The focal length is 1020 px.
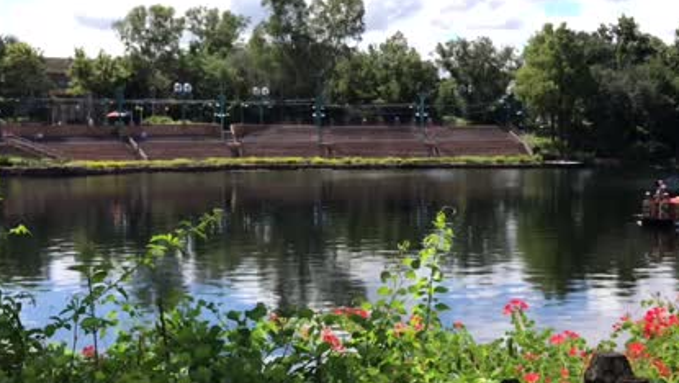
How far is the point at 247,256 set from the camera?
90.4 feet

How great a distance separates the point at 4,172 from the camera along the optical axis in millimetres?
61345

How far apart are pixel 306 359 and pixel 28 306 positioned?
15.6 m

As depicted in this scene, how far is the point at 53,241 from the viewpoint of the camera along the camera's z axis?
3106 centimetres

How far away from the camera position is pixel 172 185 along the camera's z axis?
2153 inches

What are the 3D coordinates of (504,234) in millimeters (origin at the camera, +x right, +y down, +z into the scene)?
(5273, 1384, 32505)

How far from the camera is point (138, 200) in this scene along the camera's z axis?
45.5 meters

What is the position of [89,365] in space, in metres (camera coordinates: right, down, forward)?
(-1.00, 0.70, 4.13)

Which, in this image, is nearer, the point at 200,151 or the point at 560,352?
the point at 560,352

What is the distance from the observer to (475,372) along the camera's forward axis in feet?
19.3

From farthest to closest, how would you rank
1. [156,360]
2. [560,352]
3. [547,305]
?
1. [547,305]
2. [560,352]
3. [156,360]

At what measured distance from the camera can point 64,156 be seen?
229ft

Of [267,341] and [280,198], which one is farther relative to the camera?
[280,198]

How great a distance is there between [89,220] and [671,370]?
3349 cm

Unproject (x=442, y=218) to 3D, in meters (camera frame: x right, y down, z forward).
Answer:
(0.60, 0.16, 5.90)

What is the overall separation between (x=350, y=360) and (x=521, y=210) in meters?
37.7

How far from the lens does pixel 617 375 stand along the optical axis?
364 centimetres

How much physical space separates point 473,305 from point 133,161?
2062 inches

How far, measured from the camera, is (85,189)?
172 ft

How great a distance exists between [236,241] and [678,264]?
12.6 m

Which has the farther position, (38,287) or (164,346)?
(38,287)

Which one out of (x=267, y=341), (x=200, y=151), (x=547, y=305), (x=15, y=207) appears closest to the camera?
(x=267, y=341)

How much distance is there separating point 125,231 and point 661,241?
1717 centimetres
